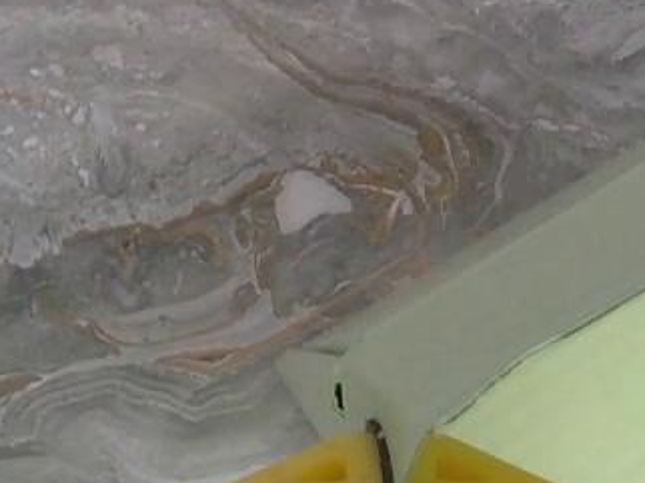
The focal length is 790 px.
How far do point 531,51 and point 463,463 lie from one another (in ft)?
0.626

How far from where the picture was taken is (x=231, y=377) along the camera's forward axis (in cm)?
21.7

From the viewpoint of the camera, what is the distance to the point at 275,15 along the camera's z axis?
24.6cm

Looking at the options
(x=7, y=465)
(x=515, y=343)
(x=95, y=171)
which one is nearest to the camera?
(x=515, y=343)

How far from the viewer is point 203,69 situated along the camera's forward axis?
24.1 centimetres

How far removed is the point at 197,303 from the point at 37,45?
0.313 feet

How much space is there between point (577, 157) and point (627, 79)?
0.033 meters

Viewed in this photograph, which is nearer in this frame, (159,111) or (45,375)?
(45,375)

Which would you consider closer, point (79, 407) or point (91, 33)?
point (79, 407)

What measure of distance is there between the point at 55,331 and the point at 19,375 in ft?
0.047

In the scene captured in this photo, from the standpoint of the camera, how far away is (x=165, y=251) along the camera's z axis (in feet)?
0.741

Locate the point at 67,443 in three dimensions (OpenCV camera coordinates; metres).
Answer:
(-0.066, 0.052, 0.212)

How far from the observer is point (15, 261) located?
8.83 inches

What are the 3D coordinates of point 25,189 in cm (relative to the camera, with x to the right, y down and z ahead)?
(-8.5, -1.5, 23.0)

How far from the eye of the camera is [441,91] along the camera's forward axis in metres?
0.240

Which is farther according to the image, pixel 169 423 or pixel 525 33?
pixel 525 33

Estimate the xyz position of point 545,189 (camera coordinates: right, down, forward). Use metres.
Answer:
(0.067, -0.016, 0.232)

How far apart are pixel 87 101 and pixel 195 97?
0.105ft

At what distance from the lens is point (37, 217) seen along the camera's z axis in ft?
0.747

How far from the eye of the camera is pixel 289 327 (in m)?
0.221

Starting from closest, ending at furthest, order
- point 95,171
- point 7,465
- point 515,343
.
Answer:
point 515,343
point 7,465
point 95,171

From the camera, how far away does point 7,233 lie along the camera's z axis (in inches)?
8.91

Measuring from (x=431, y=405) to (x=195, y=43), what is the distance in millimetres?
179
